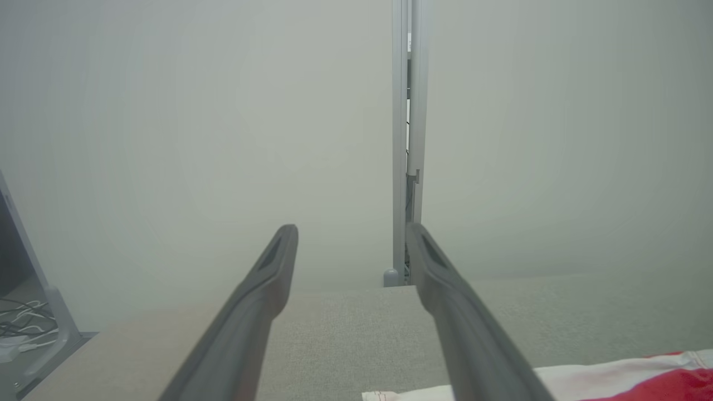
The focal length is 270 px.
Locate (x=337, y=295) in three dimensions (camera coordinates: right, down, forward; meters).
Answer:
(-0.028, 0.155, 0.424)

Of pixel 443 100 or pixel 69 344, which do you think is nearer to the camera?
pixel 443 100

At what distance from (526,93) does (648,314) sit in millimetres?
457

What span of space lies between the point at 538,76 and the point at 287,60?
21.10 inches

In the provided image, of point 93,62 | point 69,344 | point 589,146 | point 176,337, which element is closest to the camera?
point 176,337

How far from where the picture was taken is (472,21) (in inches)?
21.60

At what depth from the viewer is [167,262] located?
0.66 meters

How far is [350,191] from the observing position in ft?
2.07

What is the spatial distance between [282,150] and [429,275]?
0.56 metres

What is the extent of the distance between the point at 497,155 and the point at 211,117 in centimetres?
63.6

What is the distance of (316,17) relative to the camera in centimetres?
53.0

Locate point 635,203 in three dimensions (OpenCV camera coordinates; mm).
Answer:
(700, 19, 655)

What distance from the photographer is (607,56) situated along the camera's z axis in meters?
0.57

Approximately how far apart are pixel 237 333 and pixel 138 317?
464mm

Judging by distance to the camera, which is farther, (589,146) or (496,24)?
(589,146)

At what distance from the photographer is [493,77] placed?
58.1cm

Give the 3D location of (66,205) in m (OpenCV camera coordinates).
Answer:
(-0.663, 0.022, 0.599)

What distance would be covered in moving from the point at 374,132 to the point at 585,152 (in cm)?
49.7

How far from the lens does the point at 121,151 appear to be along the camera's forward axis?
0.58m

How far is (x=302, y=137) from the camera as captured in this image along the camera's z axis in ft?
1.95

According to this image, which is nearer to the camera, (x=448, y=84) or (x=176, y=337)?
(x=176, y=337)

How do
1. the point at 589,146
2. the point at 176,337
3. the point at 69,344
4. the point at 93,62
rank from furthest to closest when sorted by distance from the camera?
the point at 69,344 → the point at 589,146 → the point at 93,62 → the point at 176,337

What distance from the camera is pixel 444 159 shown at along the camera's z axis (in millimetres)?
630
